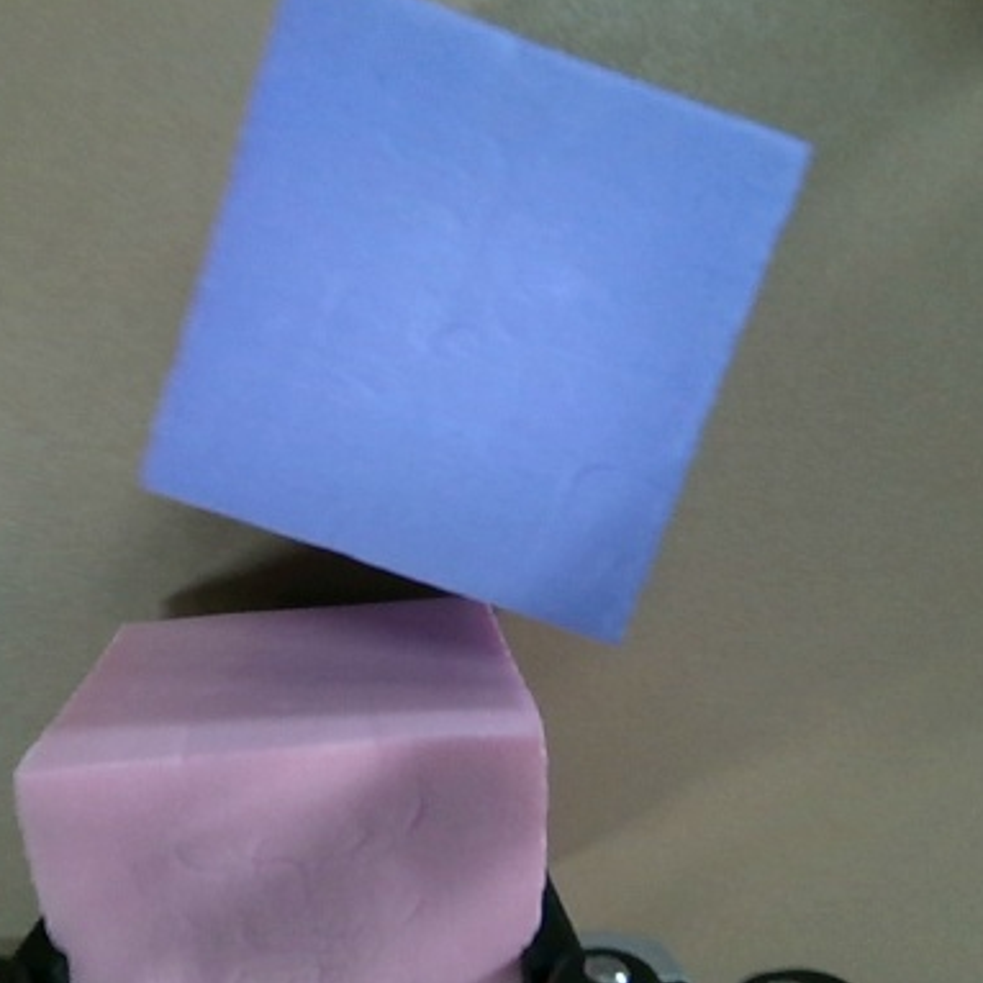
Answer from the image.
[request] How far should the purple block at pixel <491, 247> move left/right, up/down and forward/back, in the camera's frame, to reach where the pink block at pixel <281, 807> is? (in mm)
[reply] left 23 mm, then down 60 mm, then forward 7 mm
[request] If the fingers spread to 80 mm, is the purple block at pixel <491, 247> too wide for them?
[reply] no
